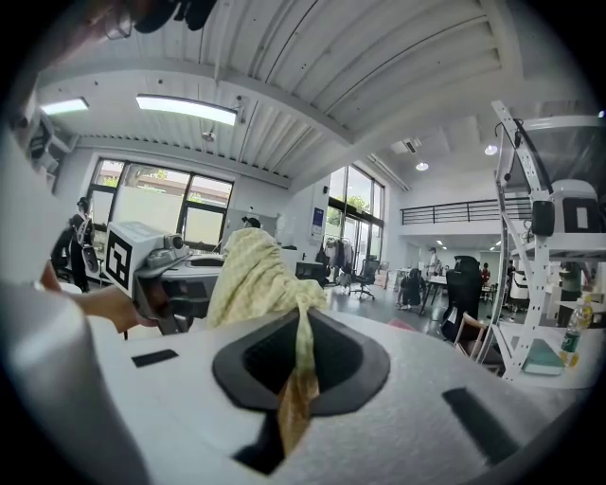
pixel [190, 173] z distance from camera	2.5 m
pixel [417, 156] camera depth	4.7 m
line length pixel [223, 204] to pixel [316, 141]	2.3 m
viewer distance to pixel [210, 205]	2.8 m
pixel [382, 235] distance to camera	5.9 m
